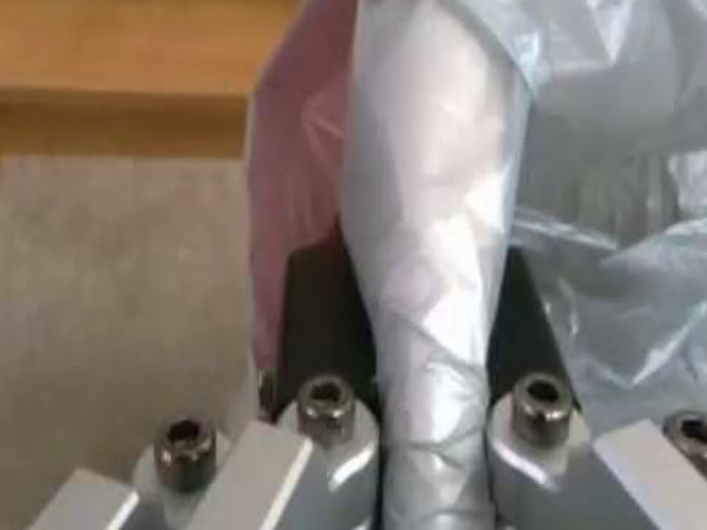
Tell me the distance between the camera and the point at (320, 409). Tell me briefly.
Roughly 96 millimetres from the viewpoint.
Could you estimate how far the point at (518, 376) is from the camera? Tell me briefly.
Approximately 105 millimetres.
Can you tell if the point at (346, 487) is closer to the camera than the point at (12, 257)?
yes
Does the point at (148, 314) or the point at (516, 400) sit farther from the camera? Tell me briefly.
Looks like the point at (148, 314).
distance from the point at (12, 257) to the point at (518, 376)? Tell me briefly.
It's about 429 millimetres.
Checking: how far is the point at (353, 497) from my camera right now? Tell me briefly.
I'd estimate 95 millimetres.
